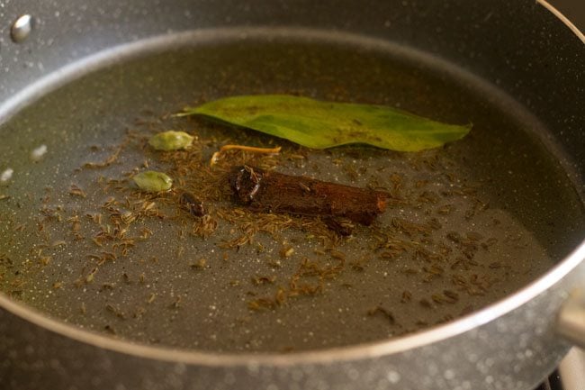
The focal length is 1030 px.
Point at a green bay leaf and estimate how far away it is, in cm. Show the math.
Position in the image: (329, 122)
Edge pixels: (186, 108), (464, 135)
Size in pixels = √((464 - 186)² + (135 - 108)²) = 279 px
Real size ≈ 9.9 cm
Depth = focal length × real size / size in pixels = 1030 × 9.9 / 279 = 36.5 cm
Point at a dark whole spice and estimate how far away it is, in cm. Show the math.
Position in the image: (305, 195)
Edge pixels: (229, 182), (384, 209)
Size in pixels = √((384 - 229)² + (209 - 182)²) = 157 px
Real size ≈ 5.1 cm
Depth = focal length × real size / size in pixels = 1030 × 5.1 / 157 = 33.5 cm
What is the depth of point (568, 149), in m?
0.362
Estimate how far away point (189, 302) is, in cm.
30.8
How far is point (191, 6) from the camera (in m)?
0.410
